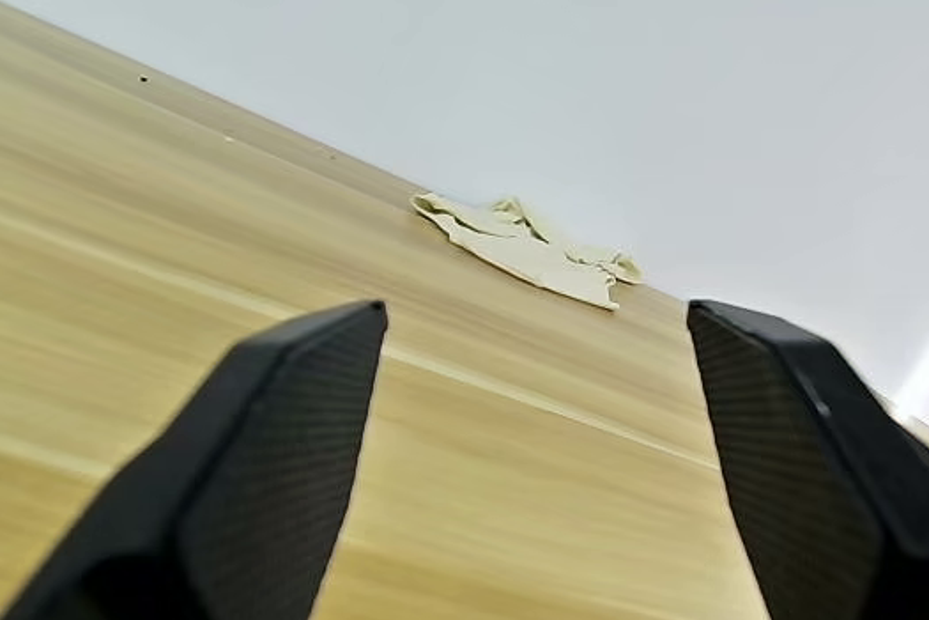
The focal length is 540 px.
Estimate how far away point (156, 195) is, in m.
0.320
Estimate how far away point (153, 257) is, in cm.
26.2
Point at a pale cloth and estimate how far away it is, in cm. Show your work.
Location: (506, 234)
Edges: (429, 193), (612, 286)
Apparent size = √((612 - 429)² + (286 - 193)²) = 205 px
True size ≈ 22.1 cm
Depth = focal length · true size / apparent size = 540 · 22.1 / 205 = 58.2 cm
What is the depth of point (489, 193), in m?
0.619
